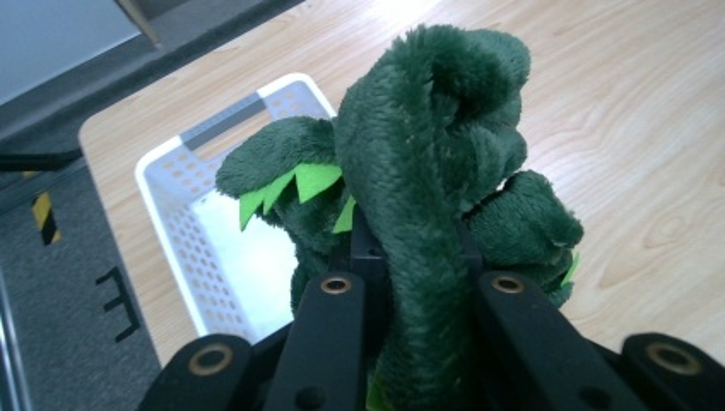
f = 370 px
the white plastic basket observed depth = 0.344 metres
